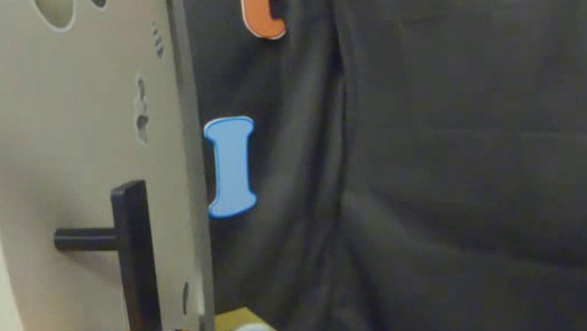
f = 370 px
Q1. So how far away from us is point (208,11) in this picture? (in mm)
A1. Approx. 982 millimeters.

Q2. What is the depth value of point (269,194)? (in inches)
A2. Approx. 45 inches.

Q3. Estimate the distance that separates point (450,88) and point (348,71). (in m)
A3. Approx. 0.39 meters.

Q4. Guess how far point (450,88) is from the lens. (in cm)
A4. Approx. 105 centimeters.

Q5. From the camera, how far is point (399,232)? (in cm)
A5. Approx. 118 centimeters.

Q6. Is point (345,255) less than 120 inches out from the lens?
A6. Yep.

